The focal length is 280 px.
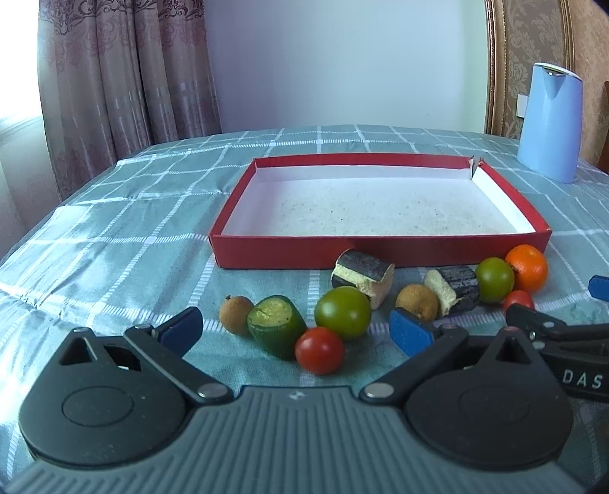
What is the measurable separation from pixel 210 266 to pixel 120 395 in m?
0.195

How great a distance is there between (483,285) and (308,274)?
0.450 ft

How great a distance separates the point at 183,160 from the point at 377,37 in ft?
3.051

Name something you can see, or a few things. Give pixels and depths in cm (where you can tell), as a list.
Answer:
- shallow red box (381, 251)
- red tomato (320, 350): 14.1 cm
- green tomato (343, 312): 15.9 cm

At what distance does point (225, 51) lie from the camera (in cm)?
109.3

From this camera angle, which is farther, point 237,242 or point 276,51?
point 276,51

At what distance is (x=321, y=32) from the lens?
940mm

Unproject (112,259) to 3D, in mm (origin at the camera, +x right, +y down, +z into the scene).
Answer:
(-198, 20, 258)

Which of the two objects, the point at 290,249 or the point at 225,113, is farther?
the point at 225,113

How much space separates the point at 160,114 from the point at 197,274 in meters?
0.974

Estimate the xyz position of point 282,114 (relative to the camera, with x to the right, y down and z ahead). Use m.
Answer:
(-0.065, -0.580, 1.210)

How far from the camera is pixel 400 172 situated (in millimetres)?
360

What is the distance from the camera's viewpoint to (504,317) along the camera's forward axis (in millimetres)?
161

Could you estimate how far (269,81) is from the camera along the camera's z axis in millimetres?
1136

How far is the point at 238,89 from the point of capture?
3.925ft

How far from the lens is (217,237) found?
0.216 m

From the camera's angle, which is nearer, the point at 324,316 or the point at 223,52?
the point at 324,316

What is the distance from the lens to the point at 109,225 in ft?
1.052
